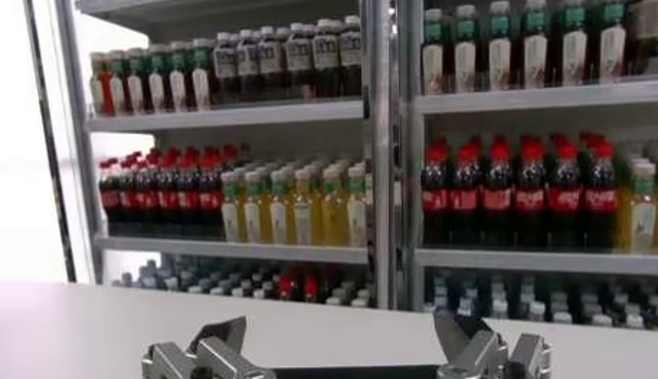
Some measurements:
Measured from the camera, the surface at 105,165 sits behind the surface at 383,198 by 0.4 meters.
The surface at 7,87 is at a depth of 2.3 meters.
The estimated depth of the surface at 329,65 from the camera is 1.2 meters.
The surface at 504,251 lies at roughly 1.0 meters from the camera.
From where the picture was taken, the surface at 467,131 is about 1.3 meters away.
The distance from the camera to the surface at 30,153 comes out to 2.3 meters.
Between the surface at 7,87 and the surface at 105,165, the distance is 1.3 meters.
